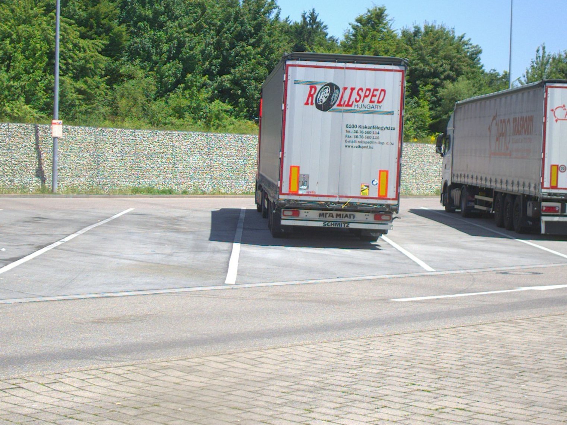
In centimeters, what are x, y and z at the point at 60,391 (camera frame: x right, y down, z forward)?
(-142, 113, 814)

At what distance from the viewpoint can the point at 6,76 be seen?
49.7 m

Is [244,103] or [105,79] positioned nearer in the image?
[105,79]

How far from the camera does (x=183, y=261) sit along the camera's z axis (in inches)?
883

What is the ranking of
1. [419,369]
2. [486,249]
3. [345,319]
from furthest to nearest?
1. [486,249]
2. [345,319]
3. [419,369]

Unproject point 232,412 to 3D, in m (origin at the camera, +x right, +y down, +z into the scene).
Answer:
(-0.31, 1.20, 7.75)

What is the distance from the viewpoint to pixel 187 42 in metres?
57.5

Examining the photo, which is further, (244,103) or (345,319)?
(244,103)

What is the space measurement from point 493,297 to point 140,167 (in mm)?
35309

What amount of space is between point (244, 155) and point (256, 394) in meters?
47.3

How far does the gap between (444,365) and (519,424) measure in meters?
2.11

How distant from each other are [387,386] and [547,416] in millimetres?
1185

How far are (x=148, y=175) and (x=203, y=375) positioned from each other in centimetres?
4292

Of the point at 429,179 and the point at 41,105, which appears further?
the point at 429,179

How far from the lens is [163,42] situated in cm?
5616

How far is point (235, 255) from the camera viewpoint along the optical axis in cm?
2370

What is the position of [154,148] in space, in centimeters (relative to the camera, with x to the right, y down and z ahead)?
(-525, -259, 5203)

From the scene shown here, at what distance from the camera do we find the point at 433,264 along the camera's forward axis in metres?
23.8

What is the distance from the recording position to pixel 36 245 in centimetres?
2424

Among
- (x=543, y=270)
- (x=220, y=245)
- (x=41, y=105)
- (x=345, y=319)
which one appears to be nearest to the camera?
(x=345, y=319)

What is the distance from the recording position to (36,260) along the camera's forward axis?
69.5 feet

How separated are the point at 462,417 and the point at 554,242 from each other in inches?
948

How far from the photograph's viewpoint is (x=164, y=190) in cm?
5048
